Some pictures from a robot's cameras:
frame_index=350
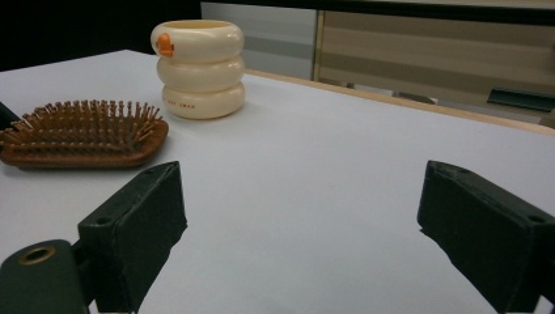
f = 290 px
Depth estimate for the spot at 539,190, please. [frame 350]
9.1 inches
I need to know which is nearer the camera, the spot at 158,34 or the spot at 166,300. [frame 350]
the spot at 166,300
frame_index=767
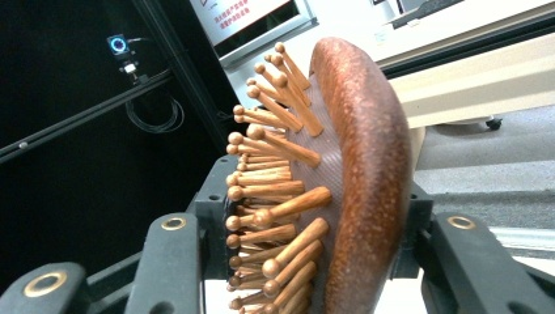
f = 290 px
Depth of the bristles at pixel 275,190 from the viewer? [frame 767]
3.1 inches
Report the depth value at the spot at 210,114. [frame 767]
56.4 inches
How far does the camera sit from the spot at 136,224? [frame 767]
50.5 inches
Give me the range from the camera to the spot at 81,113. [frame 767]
44.0 inches
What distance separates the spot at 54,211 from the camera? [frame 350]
7.8 inches
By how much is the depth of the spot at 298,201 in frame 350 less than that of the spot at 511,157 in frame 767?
42.8 inches
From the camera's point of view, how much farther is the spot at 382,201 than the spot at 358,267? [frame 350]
2.0 inches
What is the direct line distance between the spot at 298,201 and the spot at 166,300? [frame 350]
4.2 inches
